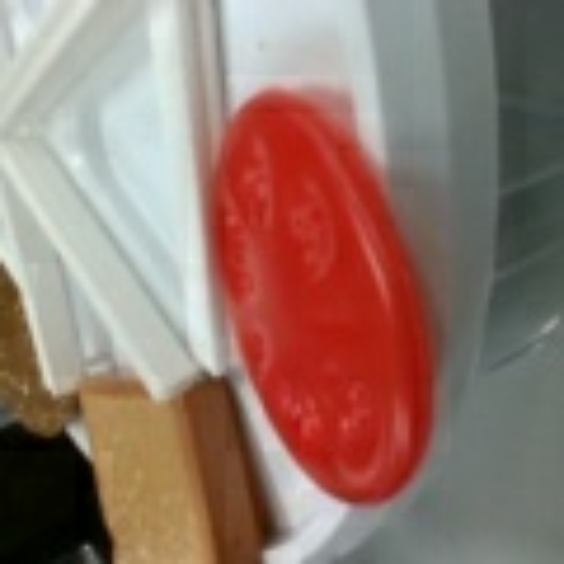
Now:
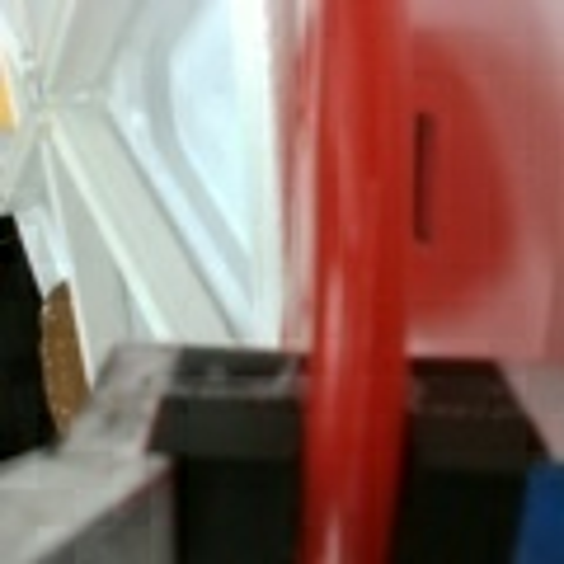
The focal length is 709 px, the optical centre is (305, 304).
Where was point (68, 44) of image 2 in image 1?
[19, 103]
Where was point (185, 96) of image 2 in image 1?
[114, 136]
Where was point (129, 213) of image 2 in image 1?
[77, 230]
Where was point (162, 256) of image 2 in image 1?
[106, 262]
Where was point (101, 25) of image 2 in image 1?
[46, 90]
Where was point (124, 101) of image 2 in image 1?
[62, 137]
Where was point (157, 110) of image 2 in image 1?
[91, 145]
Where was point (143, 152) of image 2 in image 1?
[81, 178]
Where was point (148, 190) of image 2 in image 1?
[89, 209]
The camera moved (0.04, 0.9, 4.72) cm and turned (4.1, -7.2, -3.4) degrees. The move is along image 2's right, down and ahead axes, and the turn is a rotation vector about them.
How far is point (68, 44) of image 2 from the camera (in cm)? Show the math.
Same point in image 1: (19, 103)
Lens distortion: too large to triangulate
Estimated depth ≈ 12.7 cm
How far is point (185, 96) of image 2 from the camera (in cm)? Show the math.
Same point in image 1: (114, 136)
Lens distortion: small
With the camera's turn undone = (114, 136) rotated by (-4.1, 7.2, 3.4) degrees = (217, 184)
Parallax in y = 184 − 96 = 88 px
Pixels from centre = 184 − 304 = -120 px
Depth = (focal length × move down − pixels from centre × move ahead) / parallax = (709 × 0.9 − (-120) × 4.72) / 88 = (638.1 − (-566.4)) / 88 = 1204.5 / 88 = 13.7 cm
